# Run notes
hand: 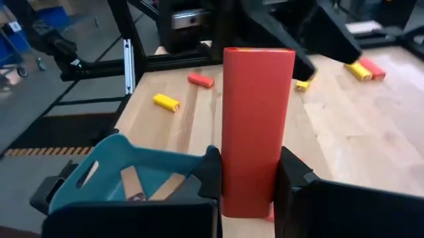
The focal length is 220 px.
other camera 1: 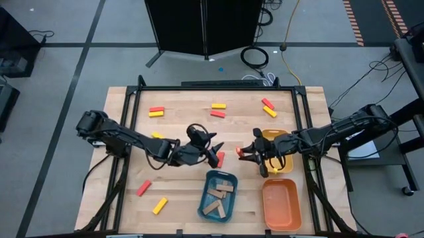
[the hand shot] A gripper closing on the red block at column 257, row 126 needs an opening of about 24 mm.
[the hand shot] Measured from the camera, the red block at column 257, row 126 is 84 mm away.
